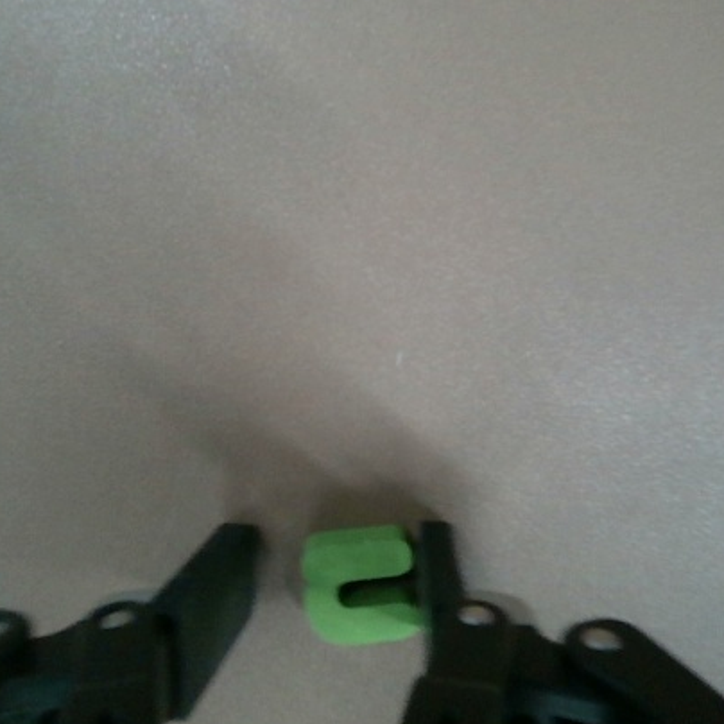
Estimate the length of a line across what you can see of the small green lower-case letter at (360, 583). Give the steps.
True size ≈ 2.4 cm
Edge pixels: (354, 530), (367, 644)
Apparent size = √((367 − 354)² + (644 − 530)²) = 115 px
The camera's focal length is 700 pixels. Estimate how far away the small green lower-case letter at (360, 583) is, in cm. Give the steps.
Distance = focal length × true size / apparent size = 700 × 2.4 / 115 = 14.6 cm
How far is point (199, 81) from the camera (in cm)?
14.3
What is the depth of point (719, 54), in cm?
14.6
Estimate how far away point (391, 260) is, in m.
0.148
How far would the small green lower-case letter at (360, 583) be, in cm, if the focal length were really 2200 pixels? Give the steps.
Distance = focal length × true size / apparent size = 2200 × 2.4 / 115 = 45.9 cm
